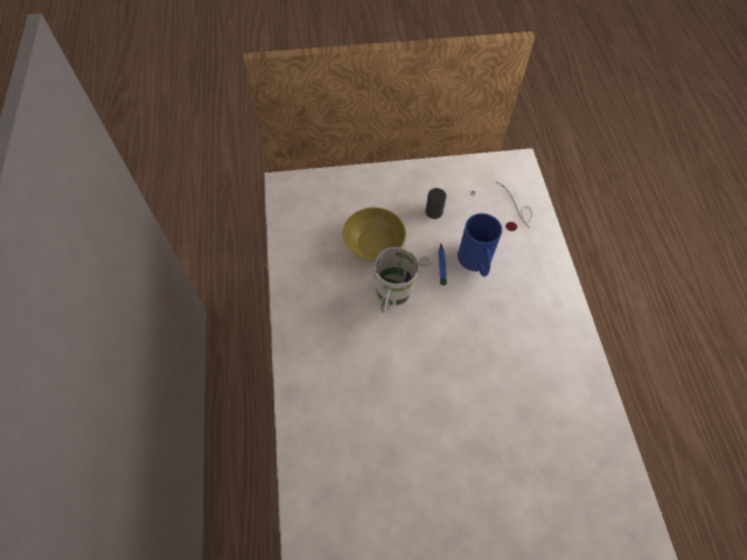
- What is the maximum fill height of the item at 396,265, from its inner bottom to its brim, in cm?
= 9
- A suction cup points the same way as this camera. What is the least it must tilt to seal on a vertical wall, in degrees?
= 61
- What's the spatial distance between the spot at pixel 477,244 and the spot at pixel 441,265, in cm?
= 10
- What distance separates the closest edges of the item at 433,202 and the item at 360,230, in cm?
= 7
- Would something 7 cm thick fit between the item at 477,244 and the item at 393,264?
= yes
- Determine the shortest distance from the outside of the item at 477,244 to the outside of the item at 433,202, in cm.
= 8
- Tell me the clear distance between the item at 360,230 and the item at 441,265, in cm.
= 7
